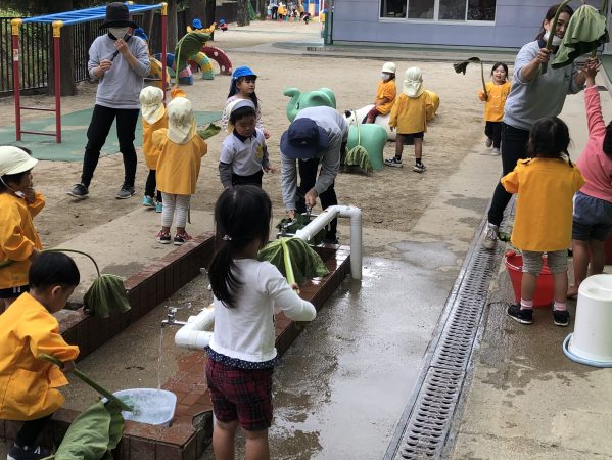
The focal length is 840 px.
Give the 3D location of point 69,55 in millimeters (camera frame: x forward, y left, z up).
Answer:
(15186, 4322, 3189)

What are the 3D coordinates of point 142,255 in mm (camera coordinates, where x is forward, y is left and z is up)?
(6130, 1189, -179)

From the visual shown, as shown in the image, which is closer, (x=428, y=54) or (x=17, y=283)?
(x=17, y=283)

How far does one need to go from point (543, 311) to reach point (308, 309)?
99.9 inches

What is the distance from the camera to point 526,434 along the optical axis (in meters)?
3.79

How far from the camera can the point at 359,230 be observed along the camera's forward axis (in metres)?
5.73

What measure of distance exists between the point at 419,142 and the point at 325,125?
13.2 ft

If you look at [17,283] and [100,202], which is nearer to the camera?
[17,283]

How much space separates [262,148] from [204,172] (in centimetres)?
333

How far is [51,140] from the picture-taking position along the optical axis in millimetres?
10878

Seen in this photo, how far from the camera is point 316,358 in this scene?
4631mm

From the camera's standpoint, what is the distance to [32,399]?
3.40 m

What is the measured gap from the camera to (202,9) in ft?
83.3

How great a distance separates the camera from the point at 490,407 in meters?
4.05

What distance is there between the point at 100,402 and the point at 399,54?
20.9 m

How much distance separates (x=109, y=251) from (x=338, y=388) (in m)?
2.56

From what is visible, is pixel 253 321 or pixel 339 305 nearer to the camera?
pixel 253 321

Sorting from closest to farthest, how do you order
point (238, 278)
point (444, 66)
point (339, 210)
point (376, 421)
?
1. point (238, 278)
2. point (376, 421)
3. point (339, 210)
4. point (444, 66)

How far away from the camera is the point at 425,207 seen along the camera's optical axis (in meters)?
8.04

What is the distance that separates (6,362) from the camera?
3367 mm

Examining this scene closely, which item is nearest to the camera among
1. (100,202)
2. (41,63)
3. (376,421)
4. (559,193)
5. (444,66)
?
(376,421)

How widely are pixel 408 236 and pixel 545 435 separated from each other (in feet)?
11.0

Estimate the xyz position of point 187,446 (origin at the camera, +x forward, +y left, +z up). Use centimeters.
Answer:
(345, 48, -87)
